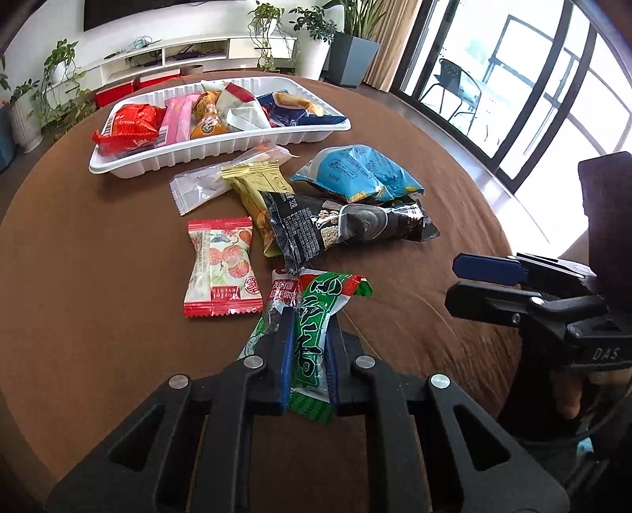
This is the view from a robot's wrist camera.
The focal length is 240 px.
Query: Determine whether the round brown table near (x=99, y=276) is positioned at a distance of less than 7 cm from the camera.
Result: no
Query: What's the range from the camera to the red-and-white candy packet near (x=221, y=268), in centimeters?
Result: The red-and-white candy packet near (x=221, y=268) sits about 15.8 cm away.
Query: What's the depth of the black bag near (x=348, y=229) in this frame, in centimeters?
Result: Somewhere near 16.4 cm.
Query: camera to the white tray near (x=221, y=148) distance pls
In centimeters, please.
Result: Roughly 21.7 cm from the viewpoint.
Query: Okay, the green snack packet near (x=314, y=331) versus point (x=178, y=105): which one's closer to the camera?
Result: The green snack packet near (x=314, y=331) is closer to the camera.
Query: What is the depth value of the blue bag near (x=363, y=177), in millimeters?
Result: I'd say 179 mm.
